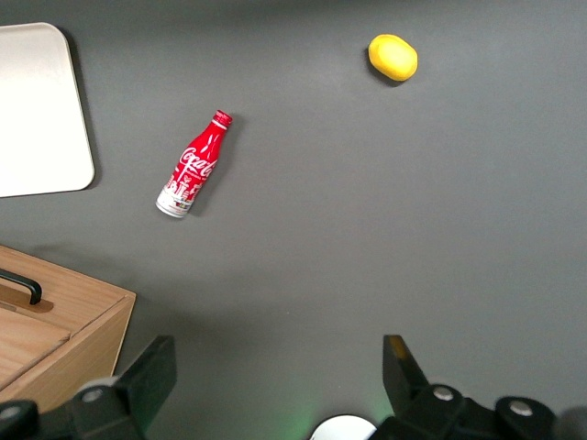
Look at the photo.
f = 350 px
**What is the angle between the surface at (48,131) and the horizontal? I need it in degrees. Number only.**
0

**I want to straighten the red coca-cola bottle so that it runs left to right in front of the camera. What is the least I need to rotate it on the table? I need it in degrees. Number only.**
56

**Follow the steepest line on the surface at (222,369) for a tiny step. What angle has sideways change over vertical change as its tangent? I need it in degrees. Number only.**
90

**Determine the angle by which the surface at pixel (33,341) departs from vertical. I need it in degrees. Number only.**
4

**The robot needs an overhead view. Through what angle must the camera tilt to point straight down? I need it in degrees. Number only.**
11

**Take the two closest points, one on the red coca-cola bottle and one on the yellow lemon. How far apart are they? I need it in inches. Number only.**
9.3

